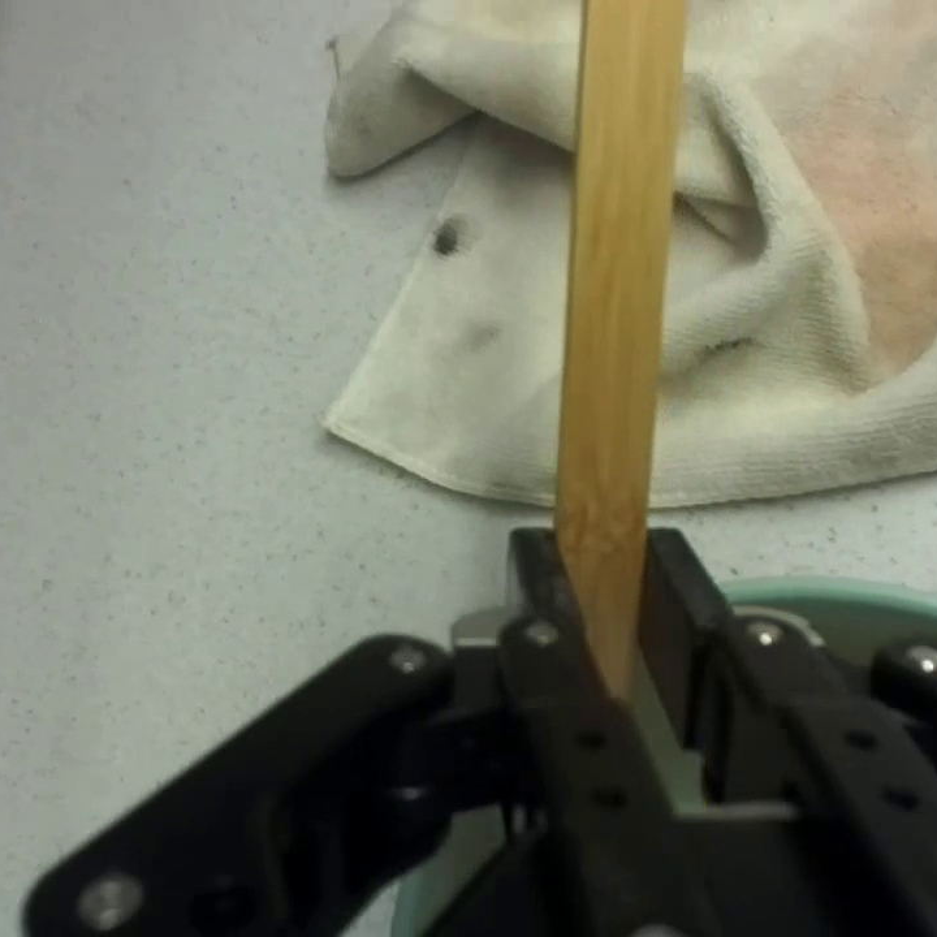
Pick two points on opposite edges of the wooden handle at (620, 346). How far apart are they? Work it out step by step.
Real size ≈ 1.5 cm
Opposite edges: (566, 343), (659, 349)
Size in pixels = √((659 − 566)² + (349 − 343)²) = 93 px
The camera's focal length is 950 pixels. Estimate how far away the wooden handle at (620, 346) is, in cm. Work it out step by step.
Depth = focal length × real size ÷ size in pixels = 950 × 1.5 ÷ 93 = 15.3 cm
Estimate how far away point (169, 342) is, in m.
0.383
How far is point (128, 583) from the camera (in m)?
0.363
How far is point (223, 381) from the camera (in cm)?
36.8
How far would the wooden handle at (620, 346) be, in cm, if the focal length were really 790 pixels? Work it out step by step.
Depth = focal length × real size ÷ size in pixels = 790 × 1.5 ÷ 93 = 12.7 cm
